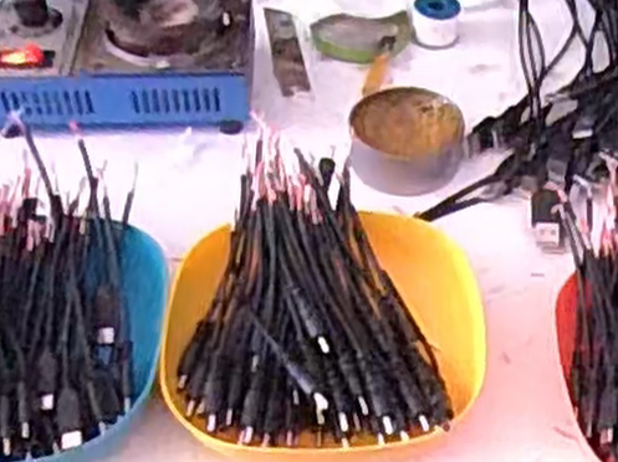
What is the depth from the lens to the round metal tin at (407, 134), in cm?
56.0
